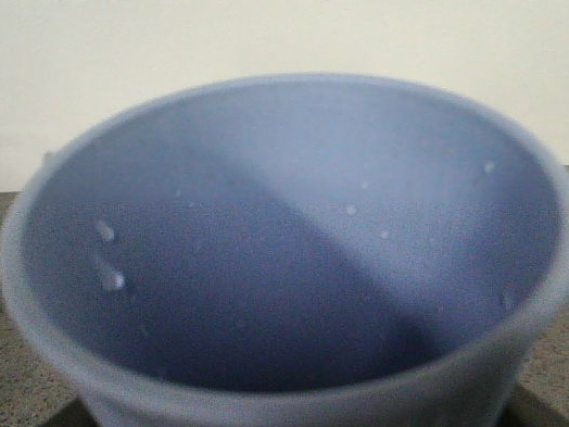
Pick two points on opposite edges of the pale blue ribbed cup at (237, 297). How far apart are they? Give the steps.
Physical span: about 6.6 cm
Edges: (4, 297), (566, 297)
Span in the image = 566 - 4 = 562 px
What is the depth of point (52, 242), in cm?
8.5
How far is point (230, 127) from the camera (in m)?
0.113
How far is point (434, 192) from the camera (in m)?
0.107
